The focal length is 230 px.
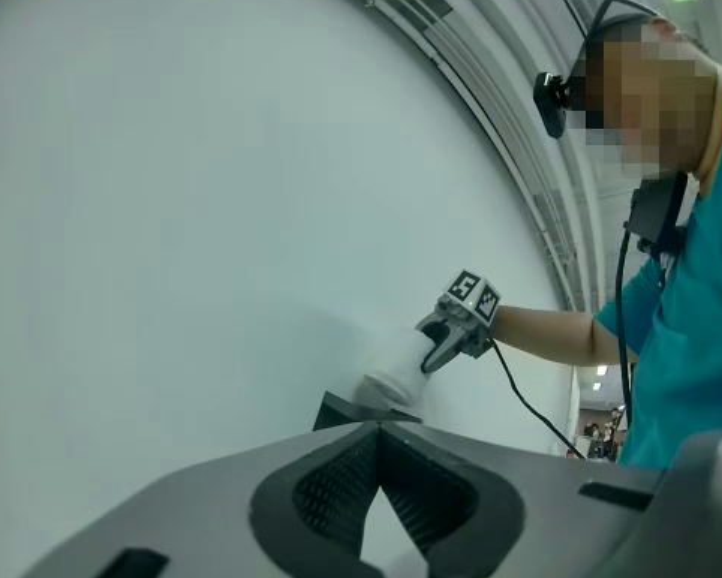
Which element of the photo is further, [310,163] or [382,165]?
[382,165]

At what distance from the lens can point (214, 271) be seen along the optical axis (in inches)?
11.67

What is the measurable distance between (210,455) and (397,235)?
552 millimetres

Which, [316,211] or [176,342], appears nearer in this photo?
[176,342]

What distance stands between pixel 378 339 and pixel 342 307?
10.4cm

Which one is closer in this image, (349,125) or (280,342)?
(280,342)

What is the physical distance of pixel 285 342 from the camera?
1.117 feet

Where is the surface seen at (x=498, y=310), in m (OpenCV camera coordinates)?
(0.260, 0.037, 0.385)

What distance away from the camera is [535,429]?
1.166 m

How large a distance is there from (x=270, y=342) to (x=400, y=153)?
1.926 feet

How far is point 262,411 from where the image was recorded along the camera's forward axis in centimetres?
29.9

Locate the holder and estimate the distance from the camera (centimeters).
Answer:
[343, 409], 31.0 centimeters

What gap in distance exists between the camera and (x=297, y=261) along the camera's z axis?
375 mm

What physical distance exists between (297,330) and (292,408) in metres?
0.127

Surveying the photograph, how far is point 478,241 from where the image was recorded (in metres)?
0.802

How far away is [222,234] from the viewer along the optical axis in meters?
0.309

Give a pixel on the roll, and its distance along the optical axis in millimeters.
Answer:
(387, 382), 343 millimeters

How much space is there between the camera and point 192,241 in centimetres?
28.2

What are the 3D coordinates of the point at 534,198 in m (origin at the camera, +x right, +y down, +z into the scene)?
(1.224, -0.686, 1.334)
